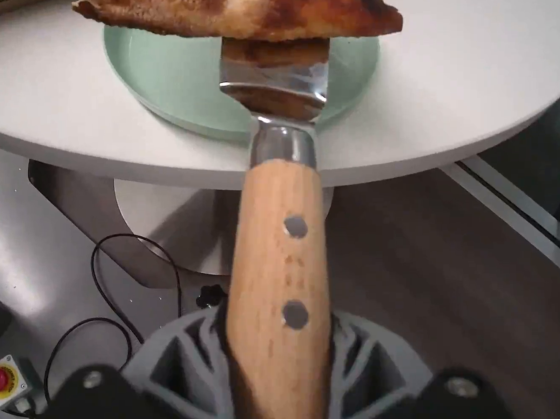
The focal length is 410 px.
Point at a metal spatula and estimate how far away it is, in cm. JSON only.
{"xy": [279, 294], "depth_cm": 10.2}
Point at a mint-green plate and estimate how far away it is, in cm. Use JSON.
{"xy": [173, 73], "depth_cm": 26.1}
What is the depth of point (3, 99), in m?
0.24
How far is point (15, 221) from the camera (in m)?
0.87
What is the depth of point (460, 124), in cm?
28.0
